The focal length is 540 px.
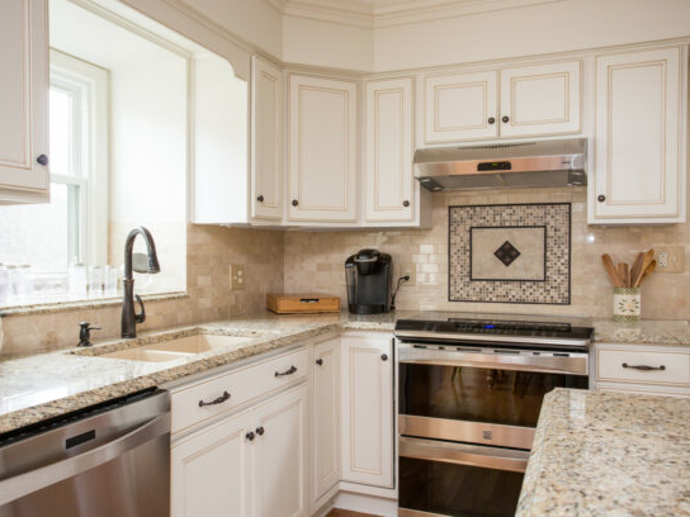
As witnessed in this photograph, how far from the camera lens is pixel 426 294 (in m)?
3.12

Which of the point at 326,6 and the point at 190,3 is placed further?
the point at 326,6

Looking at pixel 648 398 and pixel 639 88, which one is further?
pixel 639 88

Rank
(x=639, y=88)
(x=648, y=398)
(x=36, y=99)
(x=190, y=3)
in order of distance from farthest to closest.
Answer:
1. (x=639, y=88)
2. (x=190, y=3)
3. (x=36, y=99)
4. (x=648, y=398)

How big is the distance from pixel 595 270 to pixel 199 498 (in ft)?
7.25

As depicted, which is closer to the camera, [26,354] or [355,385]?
[26,354]

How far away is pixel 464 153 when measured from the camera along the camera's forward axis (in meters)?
2.64

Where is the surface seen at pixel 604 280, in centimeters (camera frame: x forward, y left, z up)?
(281, -135, -12)

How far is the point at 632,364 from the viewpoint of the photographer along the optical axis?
228 cm

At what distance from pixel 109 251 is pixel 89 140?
0.52m

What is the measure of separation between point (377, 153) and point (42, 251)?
5.44 ft

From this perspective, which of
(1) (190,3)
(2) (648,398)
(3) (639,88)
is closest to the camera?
(2) (648,398)

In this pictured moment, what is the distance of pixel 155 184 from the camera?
2.56 m

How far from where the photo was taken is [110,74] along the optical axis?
2.55 meters

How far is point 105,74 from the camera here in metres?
2.53

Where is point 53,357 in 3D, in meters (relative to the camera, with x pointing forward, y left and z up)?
(1.65, 0.89, -0.30)

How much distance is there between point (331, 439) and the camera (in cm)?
260

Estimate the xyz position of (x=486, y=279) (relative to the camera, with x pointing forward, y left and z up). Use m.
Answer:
(3.01, -0.79, -0.12)

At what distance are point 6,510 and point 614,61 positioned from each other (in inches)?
110

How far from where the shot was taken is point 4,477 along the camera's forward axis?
1052mm

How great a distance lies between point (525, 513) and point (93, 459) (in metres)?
1.00

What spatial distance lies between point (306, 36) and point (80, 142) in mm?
1213

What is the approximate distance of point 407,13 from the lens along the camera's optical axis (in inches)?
110
